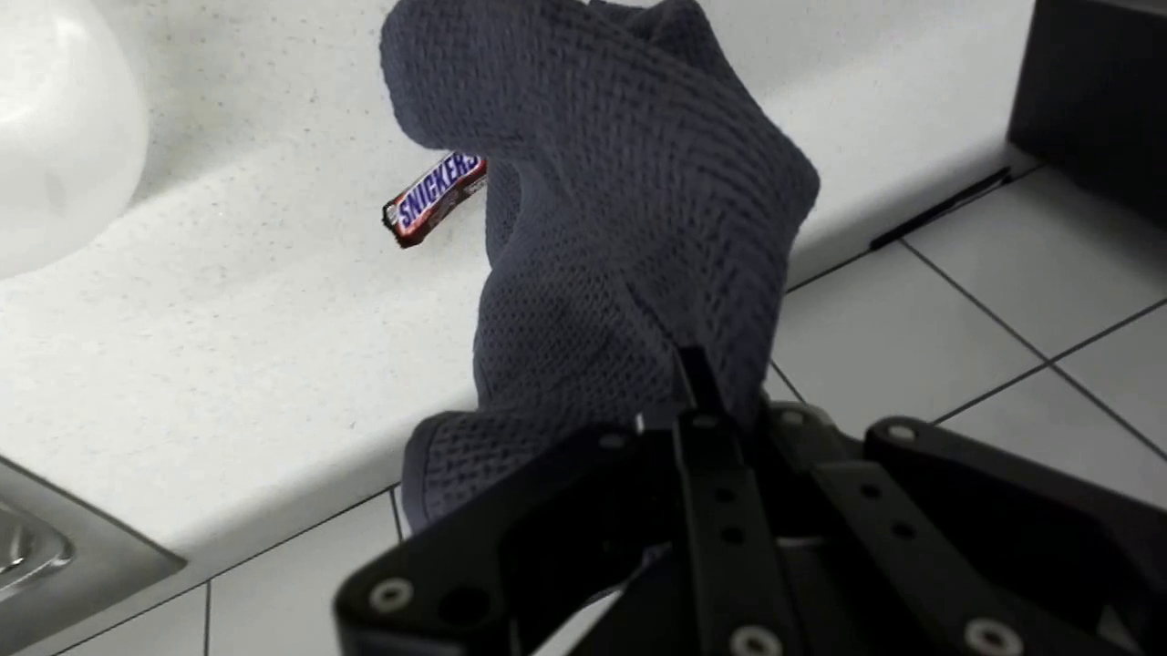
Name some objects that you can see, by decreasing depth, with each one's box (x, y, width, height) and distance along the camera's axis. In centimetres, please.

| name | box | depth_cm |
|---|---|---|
| stainless steel sink | [0, 458, 184, 198] | 58.7 |
| Snickers candy bar | [383, 152, 104, 96] | 46.9 |
| white plastic container | [0, 0, 148, 279] | 36.5 |

